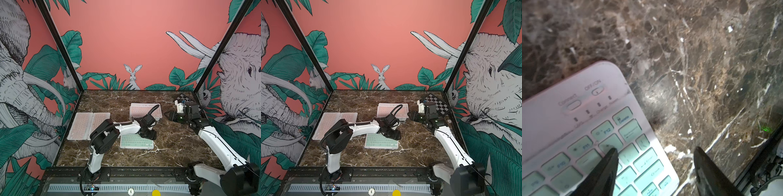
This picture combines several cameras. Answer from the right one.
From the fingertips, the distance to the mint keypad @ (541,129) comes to 78 mm.
